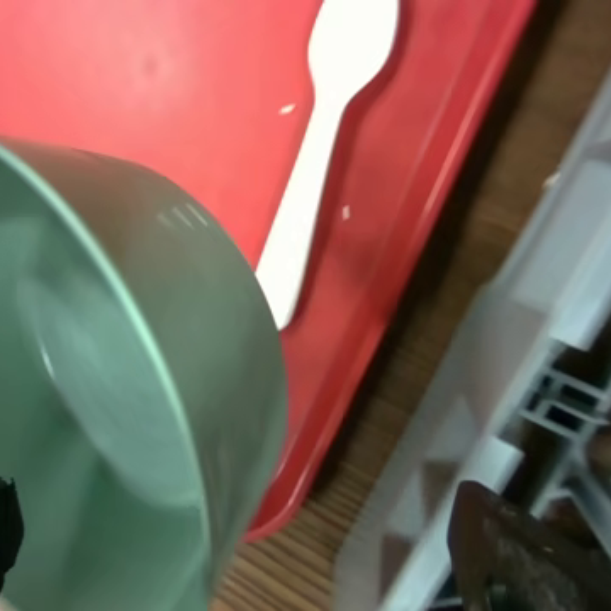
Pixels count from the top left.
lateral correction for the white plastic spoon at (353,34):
right
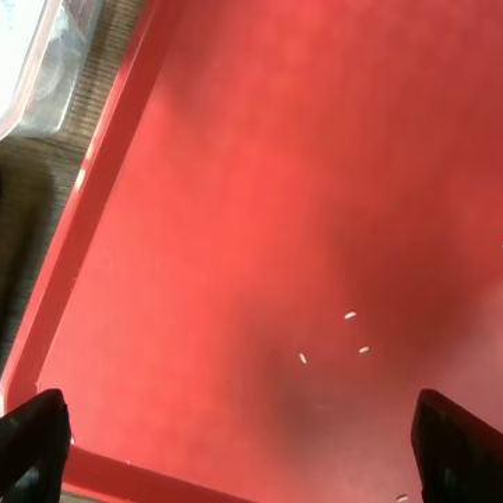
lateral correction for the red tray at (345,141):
right
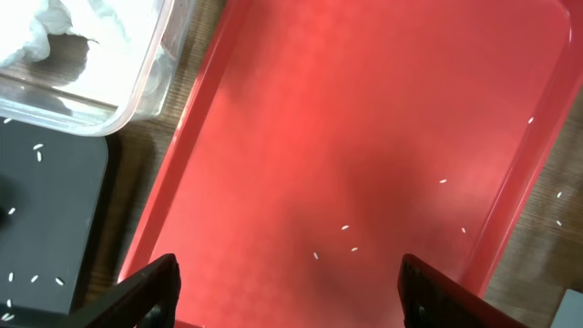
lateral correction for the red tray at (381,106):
right
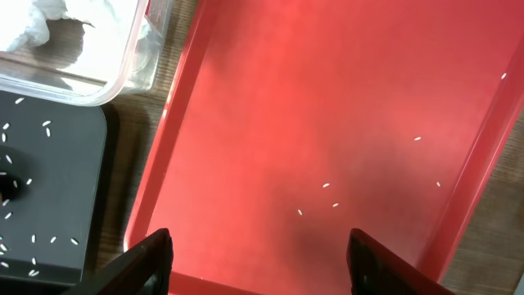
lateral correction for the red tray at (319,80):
right
